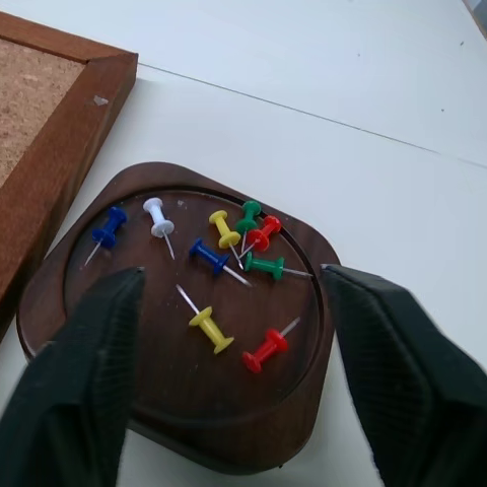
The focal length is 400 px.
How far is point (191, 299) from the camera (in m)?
0.13
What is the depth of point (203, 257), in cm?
14.4
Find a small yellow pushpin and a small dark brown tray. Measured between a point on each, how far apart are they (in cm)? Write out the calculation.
Small yellow pushpin: pixel (203, 320), depth ≈ 12.7 cm
Small dark brown tray: pixel (234, 420), depth ≈ 11.1 cm
Offset in the image plane ≈ 2.6 cm
Depth offset = 12.7 - 11.1 = 1.6 cm
Distance = √(offset in the image plane² + depth offset²) = √(2.6² + 1.6²) = 3.1 cm
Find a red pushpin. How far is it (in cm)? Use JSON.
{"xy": [275, 344], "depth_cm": 12.7}
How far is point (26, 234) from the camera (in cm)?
12.3
